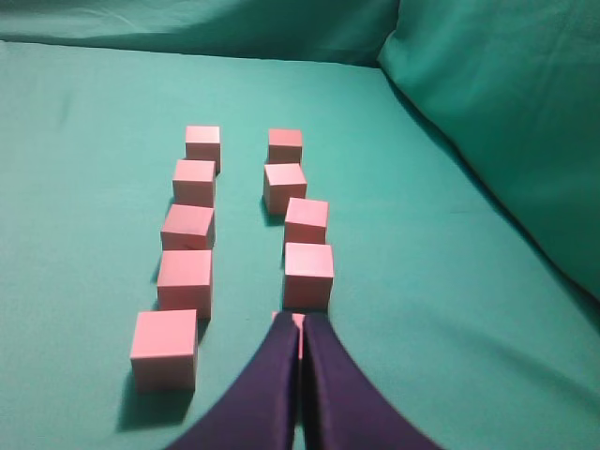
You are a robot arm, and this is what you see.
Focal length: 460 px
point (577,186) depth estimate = 33.1cm
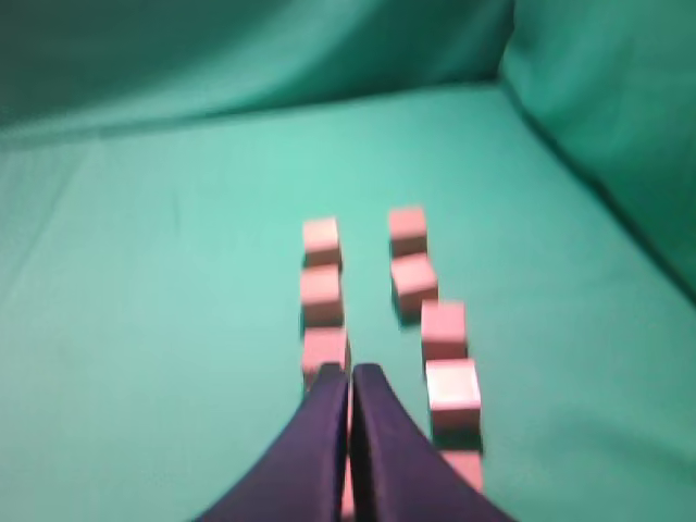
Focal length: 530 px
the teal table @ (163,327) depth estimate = 41.7cm
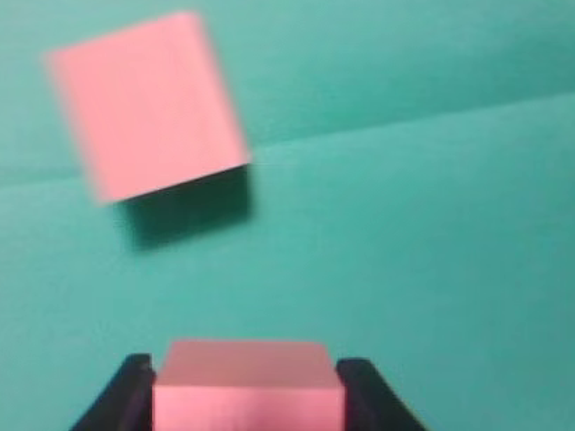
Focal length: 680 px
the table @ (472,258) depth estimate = 16.2cm
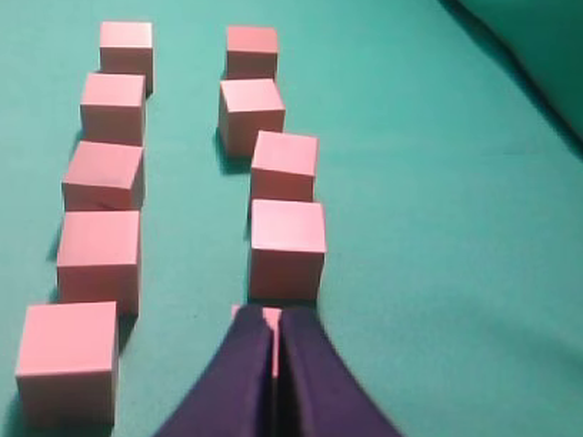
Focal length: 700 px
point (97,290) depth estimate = 26.9cm
